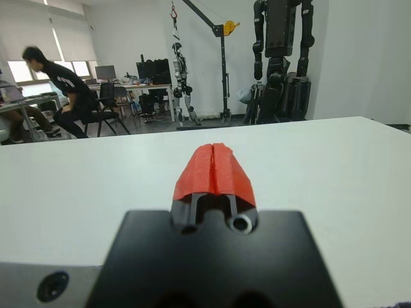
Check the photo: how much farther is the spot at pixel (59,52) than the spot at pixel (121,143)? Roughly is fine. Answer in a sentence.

Along the viewing axis, the spot at pixel (59,52) lies beyond the spot at pixel (121,143) by 3.1 m.

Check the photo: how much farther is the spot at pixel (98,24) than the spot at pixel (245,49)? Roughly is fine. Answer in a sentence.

Along the viewing axis, the spot at pixel (98,24) lies beyond the spot at pixel (245,49) by 0.8 m.

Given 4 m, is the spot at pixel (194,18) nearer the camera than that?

Yes.

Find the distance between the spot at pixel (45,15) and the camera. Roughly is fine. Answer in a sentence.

The camera is separated from the spot at pixel (45,15) by 3.3 m.

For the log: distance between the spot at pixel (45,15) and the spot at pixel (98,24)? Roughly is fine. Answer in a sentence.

The distance separating the spot at pixel (45,15) and the spot at pixel (98,24) is roughly 0.9 m.

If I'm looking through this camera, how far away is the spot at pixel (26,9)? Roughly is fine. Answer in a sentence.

From where the picture was taken, the spot at pixel (26,9) is about 3.1 m away.

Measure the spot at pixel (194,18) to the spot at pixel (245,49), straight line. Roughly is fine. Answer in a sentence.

From the spot at pixel (194,18) to the spot at pixel (245,49) it is 0.9 m.

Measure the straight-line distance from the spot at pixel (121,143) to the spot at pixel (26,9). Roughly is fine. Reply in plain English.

Straight-line distance, the spot at pixel (121,143) to the spot at pixel (26,9): 4.6 m.

